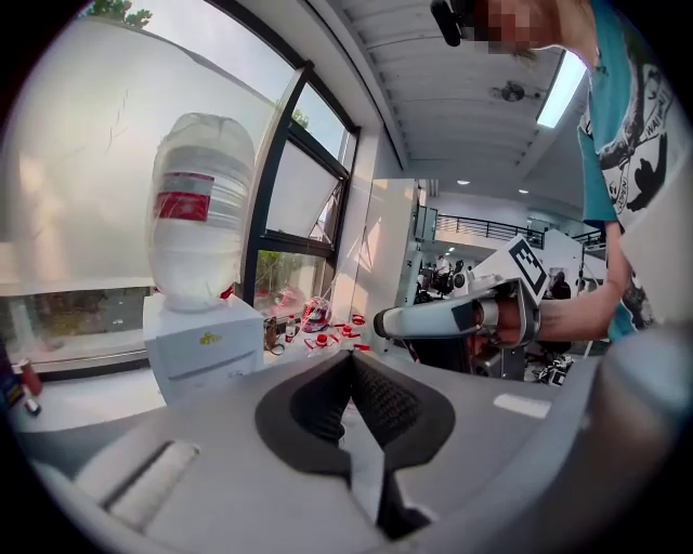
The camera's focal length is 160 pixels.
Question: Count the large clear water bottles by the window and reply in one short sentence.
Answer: There is one large clear water bottle.

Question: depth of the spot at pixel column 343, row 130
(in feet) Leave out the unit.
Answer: 5

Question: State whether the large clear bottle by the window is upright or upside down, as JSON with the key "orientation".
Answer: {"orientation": "upside down"}

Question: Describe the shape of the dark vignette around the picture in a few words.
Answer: Rounded, dark at the corners

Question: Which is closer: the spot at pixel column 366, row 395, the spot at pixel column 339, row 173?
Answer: spot at pixel column 366, row 395

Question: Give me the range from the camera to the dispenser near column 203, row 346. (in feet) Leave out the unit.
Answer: 1

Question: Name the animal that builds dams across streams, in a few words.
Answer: The beaver

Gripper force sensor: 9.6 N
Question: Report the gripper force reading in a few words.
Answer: 9.6 N

